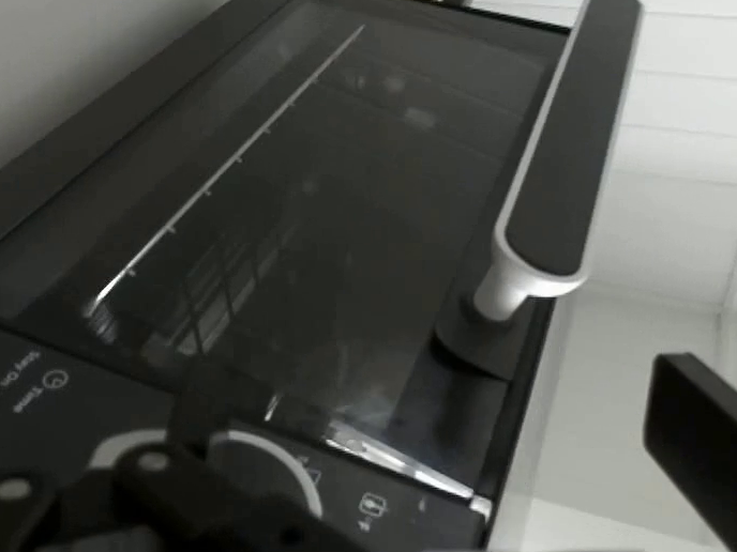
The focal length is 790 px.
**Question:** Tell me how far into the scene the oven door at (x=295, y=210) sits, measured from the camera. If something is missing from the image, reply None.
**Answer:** 26.9cm

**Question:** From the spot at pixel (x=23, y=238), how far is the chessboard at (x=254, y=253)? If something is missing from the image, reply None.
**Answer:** None

